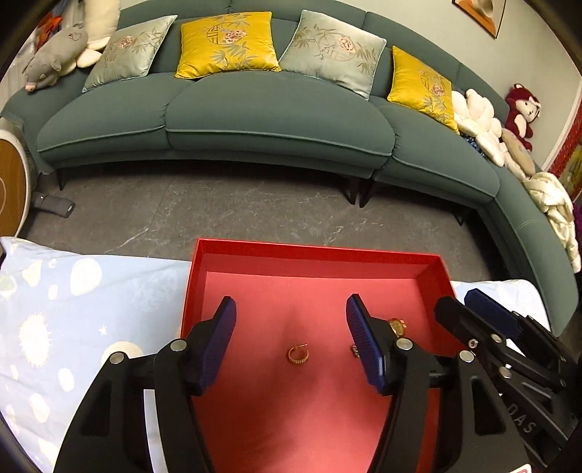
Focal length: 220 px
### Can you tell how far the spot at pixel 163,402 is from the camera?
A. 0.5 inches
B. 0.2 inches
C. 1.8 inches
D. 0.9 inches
C.

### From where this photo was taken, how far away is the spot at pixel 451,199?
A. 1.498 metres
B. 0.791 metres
B.

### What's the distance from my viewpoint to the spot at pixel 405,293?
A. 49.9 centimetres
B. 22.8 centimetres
B.

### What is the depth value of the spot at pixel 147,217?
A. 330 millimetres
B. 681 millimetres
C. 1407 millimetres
B.

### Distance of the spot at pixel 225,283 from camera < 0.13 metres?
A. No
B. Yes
A.

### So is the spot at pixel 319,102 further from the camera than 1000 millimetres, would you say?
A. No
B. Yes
A.

